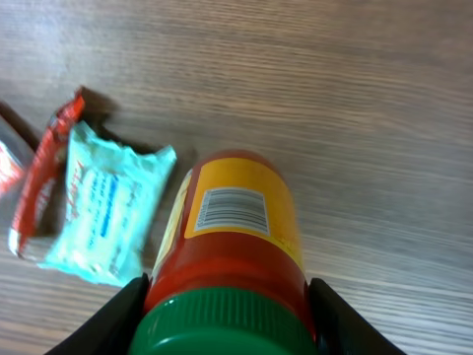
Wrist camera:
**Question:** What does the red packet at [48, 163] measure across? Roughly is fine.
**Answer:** ~2 cm

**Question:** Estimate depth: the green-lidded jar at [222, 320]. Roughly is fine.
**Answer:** ~6 cm

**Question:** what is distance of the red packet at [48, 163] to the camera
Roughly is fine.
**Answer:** ~24 cm

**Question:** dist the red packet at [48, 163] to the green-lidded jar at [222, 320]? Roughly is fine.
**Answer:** ~22 cm

